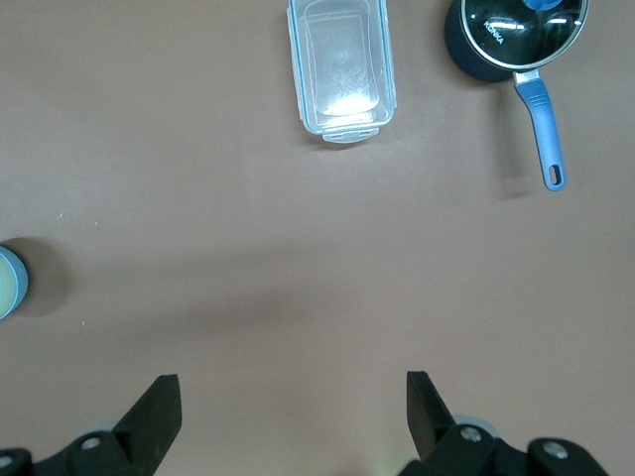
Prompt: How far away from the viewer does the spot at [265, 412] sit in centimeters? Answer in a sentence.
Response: The spot at [265, 412] sits about 67.9 cm away.

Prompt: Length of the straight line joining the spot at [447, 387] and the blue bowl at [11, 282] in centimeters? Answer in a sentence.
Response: It's about 73.7 cm.

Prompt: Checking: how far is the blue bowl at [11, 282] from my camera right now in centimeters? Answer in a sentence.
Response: The blue bowl at [11, 282] sits about 59.3 cm away.

